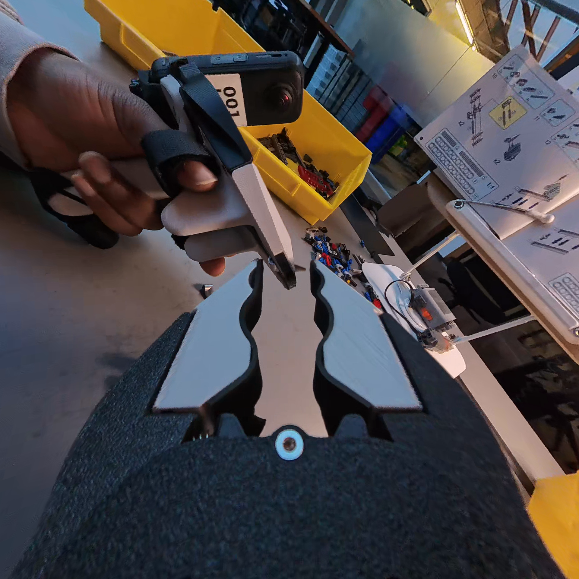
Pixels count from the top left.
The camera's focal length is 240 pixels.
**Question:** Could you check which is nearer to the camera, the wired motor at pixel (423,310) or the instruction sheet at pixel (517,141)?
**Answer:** The instruction sheet

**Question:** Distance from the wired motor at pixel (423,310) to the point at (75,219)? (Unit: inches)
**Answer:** Roughly 17.9 inches

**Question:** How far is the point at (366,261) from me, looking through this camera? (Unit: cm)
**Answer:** Roughly 46.1 centimeters

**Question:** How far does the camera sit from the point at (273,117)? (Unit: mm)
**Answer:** Roughly 207 millimeters

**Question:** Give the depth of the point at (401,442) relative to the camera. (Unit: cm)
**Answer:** Roughly 5.6 centimeters

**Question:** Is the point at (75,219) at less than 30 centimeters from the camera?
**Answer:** Yes

